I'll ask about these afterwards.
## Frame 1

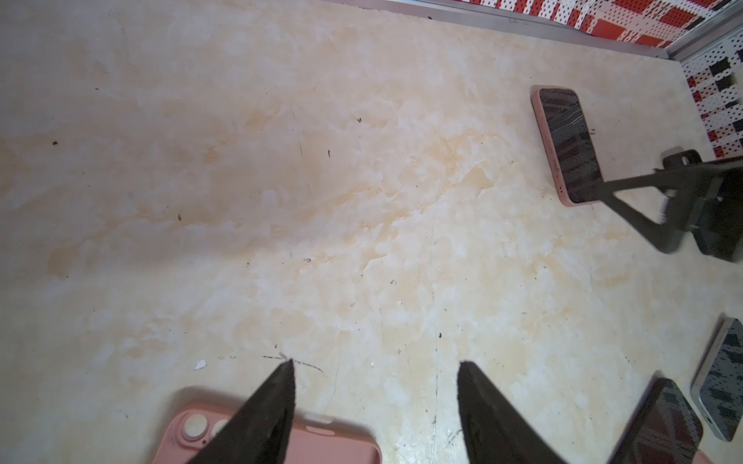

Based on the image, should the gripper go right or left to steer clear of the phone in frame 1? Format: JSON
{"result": "left"}
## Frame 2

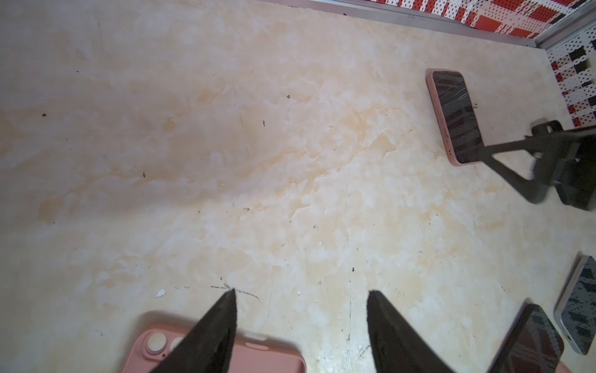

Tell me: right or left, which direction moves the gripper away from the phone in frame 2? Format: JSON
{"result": "left"}
